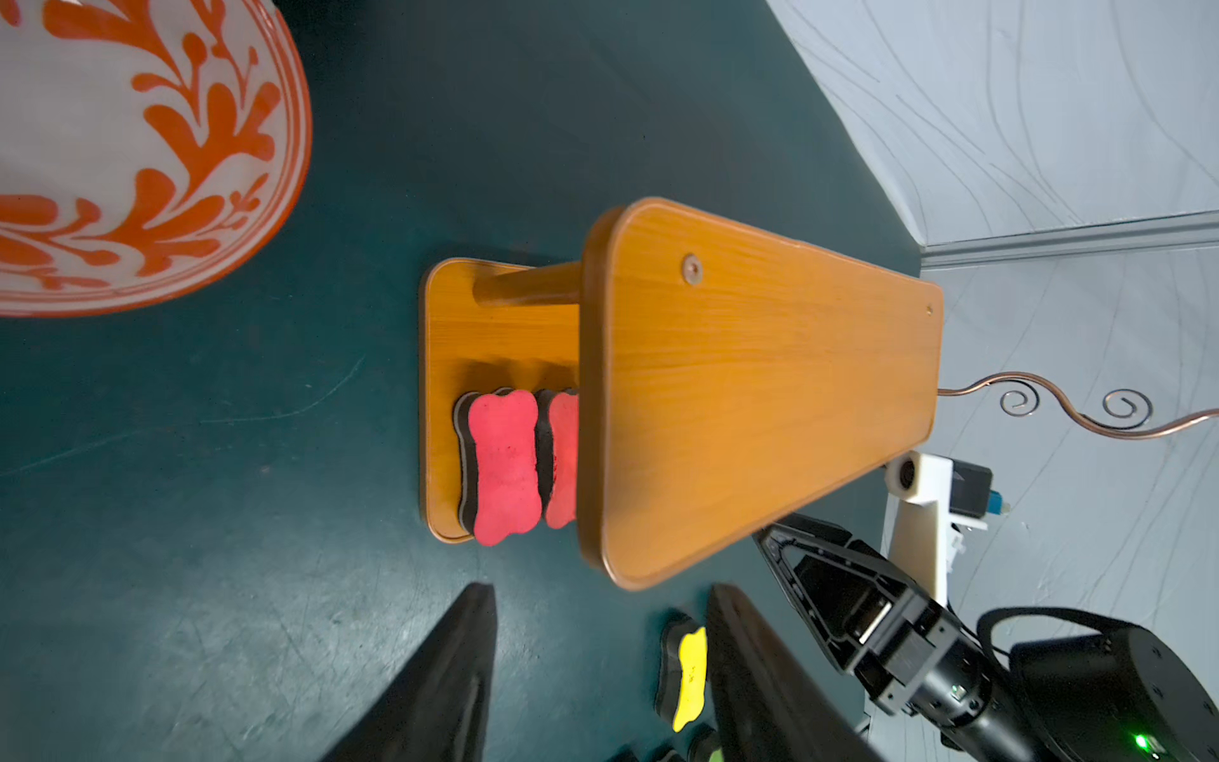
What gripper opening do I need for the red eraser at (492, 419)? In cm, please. That'd be about 3.6 centimetres.
